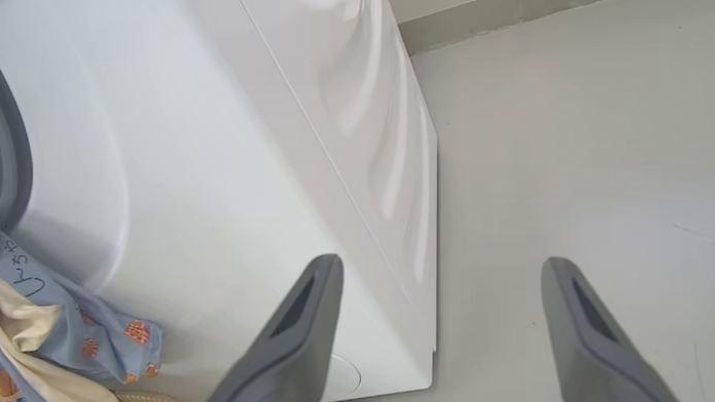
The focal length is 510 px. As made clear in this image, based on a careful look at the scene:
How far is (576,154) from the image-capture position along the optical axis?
0.64 m

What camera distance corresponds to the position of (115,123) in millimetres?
298

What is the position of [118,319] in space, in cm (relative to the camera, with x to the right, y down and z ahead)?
(-18.2, 9.2, 42.4)

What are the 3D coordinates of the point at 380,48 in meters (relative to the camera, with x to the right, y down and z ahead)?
(0.026, -0.163, 0.548)

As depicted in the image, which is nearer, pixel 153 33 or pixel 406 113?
pixel 153 33

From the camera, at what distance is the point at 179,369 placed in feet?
1.58

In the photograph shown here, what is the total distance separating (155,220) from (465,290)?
0.34 meters

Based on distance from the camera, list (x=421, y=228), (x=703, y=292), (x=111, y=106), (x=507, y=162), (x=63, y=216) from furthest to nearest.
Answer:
(x=507, y=162) > (x=421, y=228) > (x=703, y=292) > (x=63, y=216) > (x=111, y=106)

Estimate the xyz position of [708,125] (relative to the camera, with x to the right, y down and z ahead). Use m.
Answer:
(0.433, -0.093, 0.576)

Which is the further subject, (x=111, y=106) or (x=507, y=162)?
(x=507, y=162)

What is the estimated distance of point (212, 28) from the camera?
0.26 metres

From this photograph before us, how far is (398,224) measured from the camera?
477mm

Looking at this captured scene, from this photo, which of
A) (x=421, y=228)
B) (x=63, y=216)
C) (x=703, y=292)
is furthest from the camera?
(x=421, y=228)

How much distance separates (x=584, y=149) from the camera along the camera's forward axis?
25.16 inches

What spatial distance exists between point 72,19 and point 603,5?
2.964 feet

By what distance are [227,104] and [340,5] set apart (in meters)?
0.20

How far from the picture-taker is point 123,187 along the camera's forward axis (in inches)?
13.04

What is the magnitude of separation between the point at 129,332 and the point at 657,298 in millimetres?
458

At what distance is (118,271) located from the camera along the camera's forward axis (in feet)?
1.27

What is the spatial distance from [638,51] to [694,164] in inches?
10.98

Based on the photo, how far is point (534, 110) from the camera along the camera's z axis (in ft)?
2.43

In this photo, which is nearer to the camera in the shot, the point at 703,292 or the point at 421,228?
the point at 703,292

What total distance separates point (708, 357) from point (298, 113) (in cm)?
38.8
